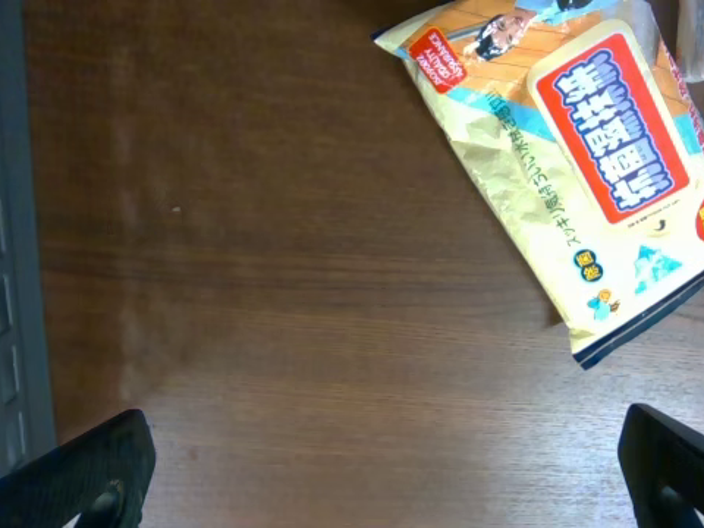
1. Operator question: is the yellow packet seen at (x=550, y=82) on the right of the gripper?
Yep
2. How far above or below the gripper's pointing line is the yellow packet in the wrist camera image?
2.0 inches up
